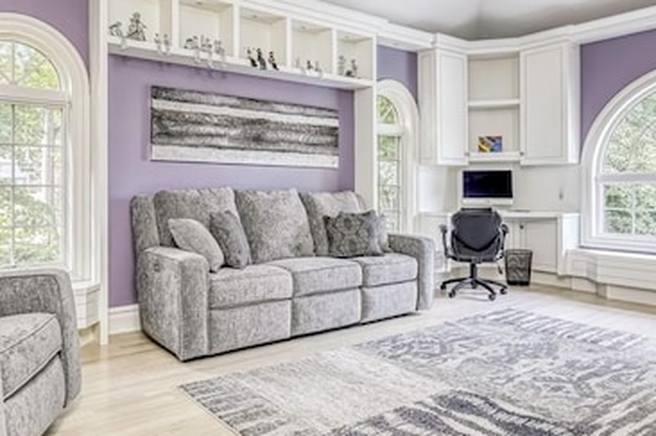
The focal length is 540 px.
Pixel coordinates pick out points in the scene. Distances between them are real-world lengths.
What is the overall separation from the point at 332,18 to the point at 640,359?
3.42 metres

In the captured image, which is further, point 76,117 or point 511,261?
point 511,261

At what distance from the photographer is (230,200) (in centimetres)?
405

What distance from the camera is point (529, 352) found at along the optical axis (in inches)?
135

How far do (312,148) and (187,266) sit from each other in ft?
6.84

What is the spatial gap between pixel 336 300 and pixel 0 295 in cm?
214

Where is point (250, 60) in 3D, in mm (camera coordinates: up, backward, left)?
(1234, -4127, 615)

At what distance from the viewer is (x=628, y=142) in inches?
215

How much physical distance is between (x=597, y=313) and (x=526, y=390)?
6.92 feet

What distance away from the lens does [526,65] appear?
18.9 feet

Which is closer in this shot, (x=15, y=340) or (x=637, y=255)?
(x=15, y=340)

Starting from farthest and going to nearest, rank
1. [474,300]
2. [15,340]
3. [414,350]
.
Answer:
[474,300] > [414,350] > [15,340]

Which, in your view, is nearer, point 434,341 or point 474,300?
point 434,341

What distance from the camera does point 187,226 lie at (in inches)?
138

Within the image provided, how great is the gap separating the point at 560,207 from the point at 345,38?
2.87 meters

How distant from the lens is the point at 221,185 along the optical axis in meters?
4.32

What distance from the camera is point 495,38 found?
243 inches

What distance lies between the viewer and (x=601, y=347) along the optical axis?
11.7ft

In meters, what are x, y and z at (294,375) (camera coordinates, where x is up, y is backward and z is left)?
(-0.85, -2.95, 0.19)

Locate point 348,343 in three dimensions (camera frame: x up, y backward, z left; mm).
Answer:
(-821, -3580, -127)

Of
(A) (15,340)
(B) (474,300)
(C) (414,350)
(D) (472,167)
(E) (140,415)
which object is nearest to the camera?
(A) (15,340)

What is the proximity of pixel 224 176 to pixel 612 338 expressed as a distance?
120 inches

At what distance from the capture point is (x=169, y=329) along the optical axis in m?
3.25
